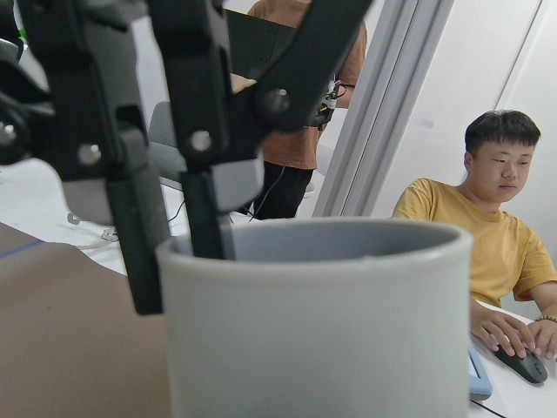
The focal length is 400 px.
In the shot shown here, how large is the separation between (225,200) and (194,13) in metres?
0.045

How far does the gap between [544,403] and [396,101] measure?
27.51 inches

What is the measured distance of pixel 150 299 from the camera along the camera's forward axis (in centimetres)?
11.4

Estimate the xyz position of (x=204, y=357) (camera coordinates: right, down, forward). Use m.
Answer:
(-0.019, 0.039, 0.104)

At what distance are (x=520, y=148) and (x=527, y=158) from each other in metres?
0.041

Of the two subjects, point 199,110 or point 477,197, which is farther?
point 477,197

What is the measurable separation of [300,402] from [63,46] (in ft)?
0.333

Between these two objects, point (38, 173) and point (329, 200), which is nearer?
point (329, 200)

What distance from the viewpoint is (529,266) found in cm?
128.0

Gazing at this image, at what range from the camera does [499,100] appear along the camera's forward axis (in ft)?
6.872

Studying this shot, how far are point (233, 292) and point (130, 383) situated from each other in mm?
363

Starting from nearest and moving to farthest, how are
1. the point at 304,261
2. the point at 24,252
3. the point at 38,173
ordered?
the point at 304,261
the point at 24,252
the point at 38,173

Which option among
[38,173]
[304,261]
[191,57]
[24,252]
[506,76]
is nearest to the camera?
[191,57]

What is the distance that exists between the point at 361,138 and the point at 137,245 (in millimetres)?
343

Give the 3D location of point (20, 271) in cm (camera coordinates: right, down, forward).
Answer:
(-33.0, 8.1, 51.2)

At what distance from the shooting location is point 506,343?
851 millimetres

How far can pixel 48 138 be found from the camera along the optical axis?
0.101 meters

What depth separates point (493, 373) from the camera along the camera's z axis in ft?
2.628

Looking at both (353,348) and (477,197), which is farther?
(477,197)

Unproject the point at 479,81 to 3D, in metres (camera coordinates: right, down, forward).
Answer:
(1.040, -0.658, 2.095)

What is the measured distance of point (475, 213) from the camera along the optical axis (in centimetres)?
126.4

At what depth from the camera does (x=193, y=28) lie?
8.9cm

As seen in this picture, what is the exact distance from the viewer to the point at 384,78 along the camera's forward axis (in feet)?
1.311
